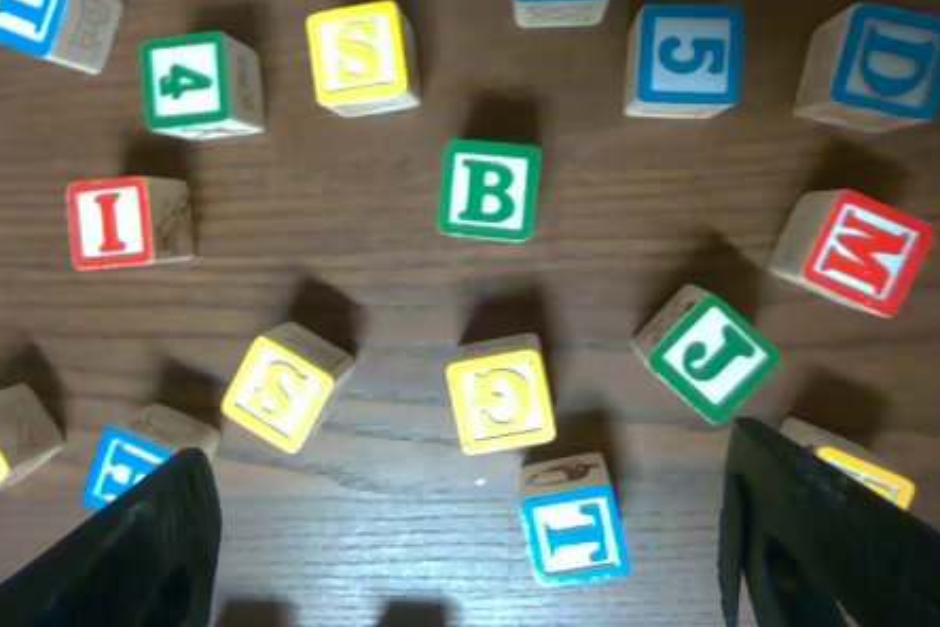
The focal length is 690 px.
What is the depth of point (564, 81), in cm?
24.2
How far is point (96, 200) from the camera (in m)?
0.232
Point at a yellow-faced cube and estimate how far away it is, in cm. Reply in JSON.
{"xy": [496, 375], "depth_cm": 21.7}
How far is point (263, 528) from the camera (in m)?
0.261
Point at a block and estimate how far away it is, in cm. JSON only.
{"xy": [883, 51], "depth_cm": 20.0}
